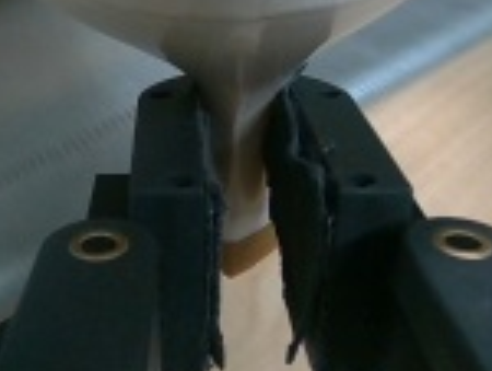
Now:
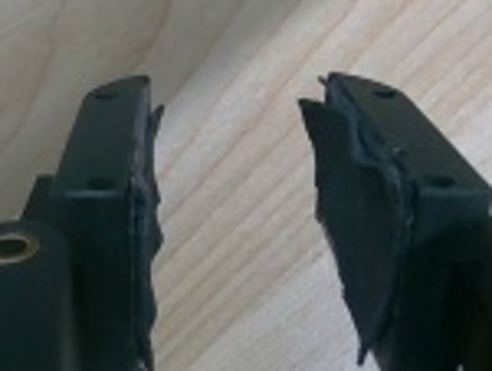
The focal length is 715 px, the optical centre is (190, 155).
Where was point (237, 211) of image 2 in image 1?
out of view
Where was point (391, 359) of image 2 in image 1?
on the gripper
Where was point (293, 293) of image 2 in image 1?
out of view
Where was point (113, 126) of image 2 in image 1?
on the gripper
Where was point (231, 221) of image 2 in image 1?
out of view
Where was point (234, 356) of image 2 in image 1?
out of view
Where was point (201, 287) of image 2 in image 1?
out of view
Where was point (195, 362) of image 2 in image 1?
out of view
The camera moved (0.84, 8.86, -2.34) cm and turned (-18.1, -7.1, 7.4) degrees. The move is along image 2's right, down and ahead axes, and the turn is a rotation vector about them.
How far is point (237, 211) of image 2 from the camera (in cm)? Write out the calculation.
Same point in image 1: out of view, so can't triangulate
Depth ~ 16.4 cm
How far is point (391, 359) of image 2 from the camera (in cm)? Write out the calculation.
Same point in image 1: it moves with the camera, so can't triangulate
Depth ~ 8.9 cm
